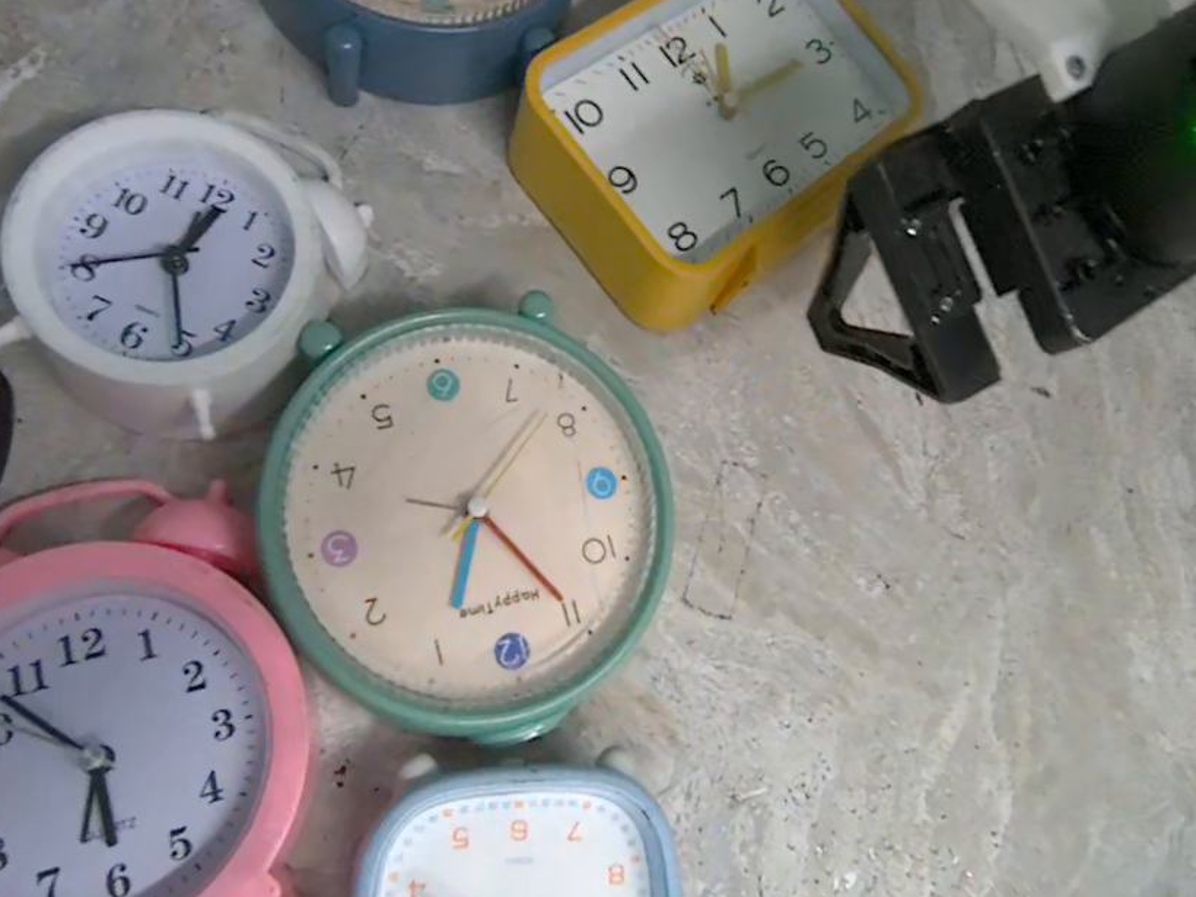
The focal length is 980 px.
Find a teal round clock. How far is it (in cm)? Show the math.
Location: (467, 517)
Edge pixels: (435, 312), (499, 742)
Size in pixels = √((499 − 435)² + (742 − 312)²) = 435 px
Real size ≈ 12.7 cm
Distance from the camera = focal length × real size / size in pixels = 980 × 12.7 / 435 = 28.6 cm
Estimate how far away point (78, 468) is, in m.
0.301
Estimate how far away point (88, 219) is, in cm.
29.2
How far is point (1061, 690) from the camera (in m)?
0.372
